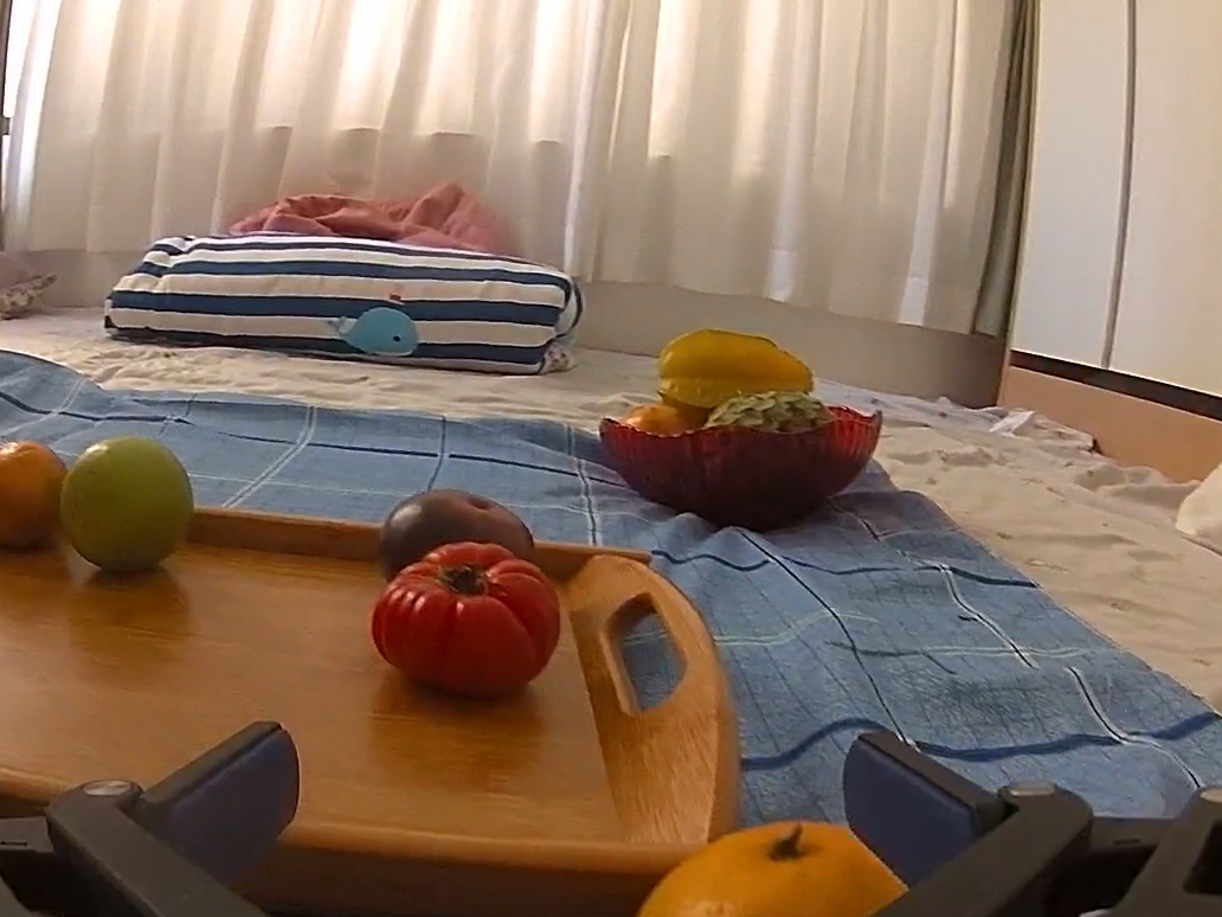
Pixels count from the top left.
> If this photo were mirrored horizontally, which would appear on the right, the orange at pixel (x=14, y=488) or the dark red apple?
The orange.
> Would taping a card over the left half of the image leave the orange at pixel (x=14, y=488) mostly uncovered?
No.
